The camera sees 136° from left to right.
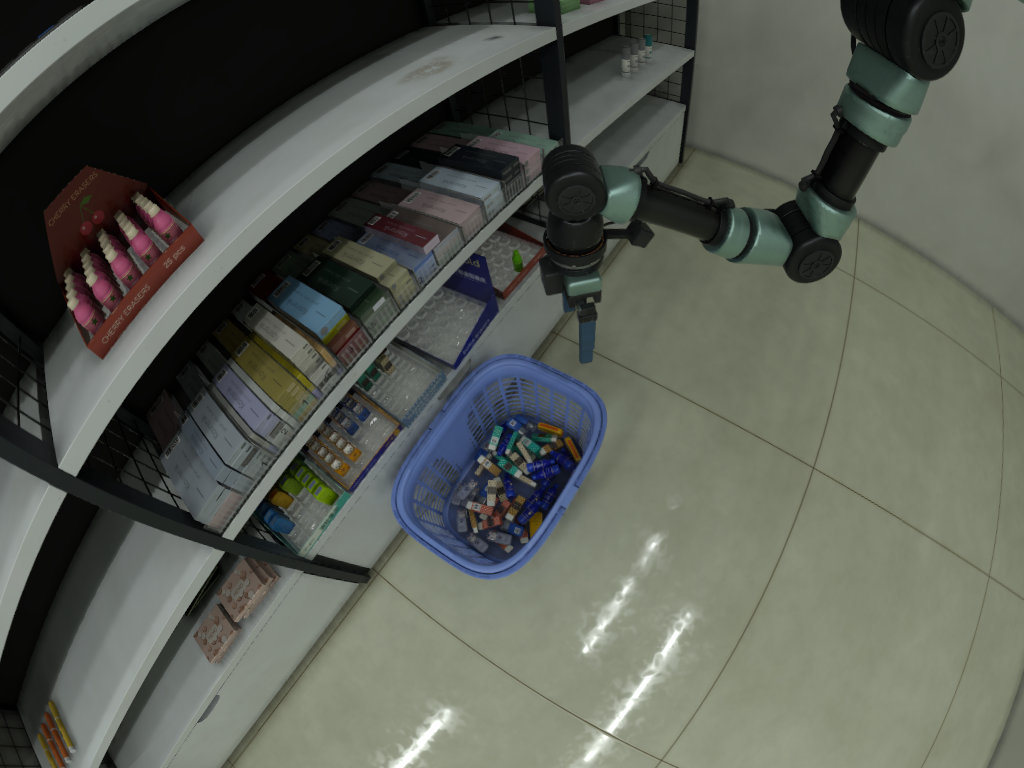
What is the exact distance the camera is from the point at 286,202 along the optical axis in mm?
382

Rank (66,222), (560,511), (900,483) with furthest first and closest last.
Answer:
1. (900,483)
2. (560,511)
3. (66,222)

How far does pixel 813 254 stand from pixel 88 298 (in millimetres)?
801

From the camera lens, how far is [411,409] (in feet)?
2.58

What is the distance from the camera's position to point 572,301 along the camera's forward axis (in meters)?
0.48

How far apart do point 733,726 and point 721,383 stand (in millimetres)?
869

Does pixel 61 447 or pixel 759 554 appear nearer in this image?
pixel 61 447

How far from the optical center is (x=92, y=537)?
506 millimetres

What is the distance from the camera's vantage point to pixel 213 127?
18.86 inches

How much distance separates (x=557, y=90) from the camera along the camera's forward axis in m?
0.68

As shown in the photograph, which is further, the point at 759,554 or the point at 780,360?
the point at 780,360

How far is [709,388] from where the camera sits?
106.5 centimetres

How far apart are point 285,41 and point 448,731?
139.0 centimetres

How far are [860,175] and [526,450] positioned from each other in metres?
0.89

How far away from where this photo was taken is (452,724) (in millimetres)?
747

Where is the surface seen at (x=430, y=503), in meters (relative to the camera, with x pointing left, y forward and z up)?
(0.182, 0.928, -0.267)

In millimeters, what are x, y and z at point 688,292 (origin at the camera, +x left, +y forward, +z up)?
(-541, 1226, 280)

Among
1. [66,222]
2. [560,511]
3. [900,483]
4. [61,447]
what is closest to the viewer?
[61,447]

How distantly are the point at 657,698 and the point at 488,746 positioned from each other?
0.39 m

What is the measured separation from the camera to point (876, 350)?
1.03m

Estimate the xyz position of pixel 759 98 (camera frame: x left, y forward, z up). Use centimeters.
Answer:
(-97.0, 123.3, 111.8)

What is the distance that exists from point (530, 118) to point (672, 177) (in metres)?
0.89

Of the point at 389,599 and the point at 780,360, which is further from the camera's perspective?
the point at 780,360
